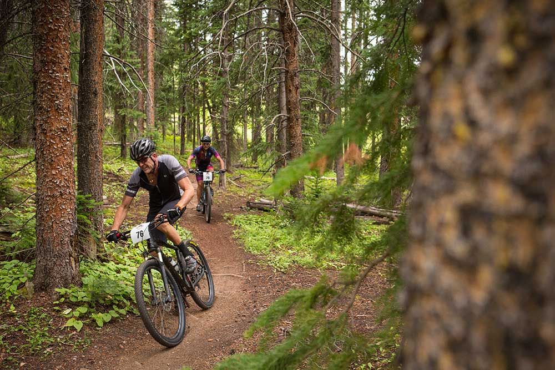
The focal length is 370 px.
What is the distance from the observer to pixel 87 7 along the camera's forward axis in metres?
6.79

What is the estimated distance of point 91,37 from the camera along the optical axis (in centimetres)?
684

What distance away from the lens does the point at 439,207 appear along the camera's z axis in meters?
0.87

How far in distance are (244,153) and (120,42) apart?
11647mm

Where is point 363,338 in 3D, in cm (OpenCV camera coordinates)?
(59, 106, 254)

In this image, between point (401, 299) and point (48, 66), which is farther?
point (48, 66)

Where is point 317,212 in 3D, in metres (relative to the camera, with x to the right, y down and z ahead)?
(0.29, 0.20, 2.64)

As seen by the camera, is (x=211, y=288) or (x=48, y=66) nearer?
(x=48, y=66)

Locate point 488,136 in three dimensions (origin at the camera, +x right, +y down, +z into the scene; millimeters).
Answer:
(440, -101, 770)

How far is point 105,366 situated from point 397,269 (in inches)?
159

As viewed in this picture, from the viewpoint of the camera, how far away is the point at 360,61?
7.24 meters

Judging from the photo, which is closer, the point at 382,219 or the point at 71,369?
the point at 71,369

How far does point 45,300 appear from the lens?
527cm

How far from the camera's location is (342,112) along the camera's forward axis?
268cm

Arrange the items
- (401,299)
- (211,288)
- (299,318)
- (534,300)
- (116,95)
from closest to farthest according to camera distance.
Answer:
(534,300), (401,299), (299,318), (211,288), (116,95)

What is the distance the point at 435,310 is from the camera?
34.2 inches

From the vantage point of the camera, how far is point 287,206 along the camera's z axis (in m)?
11.0

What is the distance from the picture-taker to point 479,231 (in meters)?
0.78

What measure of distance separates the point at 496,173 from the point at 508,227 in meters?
0.11

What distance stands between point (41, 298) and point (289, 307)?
457cm

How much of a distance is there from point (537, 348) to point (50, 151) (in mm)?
5791

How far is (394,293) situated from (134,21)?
1103cm

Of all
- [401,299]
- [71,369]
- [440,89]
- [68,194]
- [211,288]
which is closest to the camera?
[440,89]
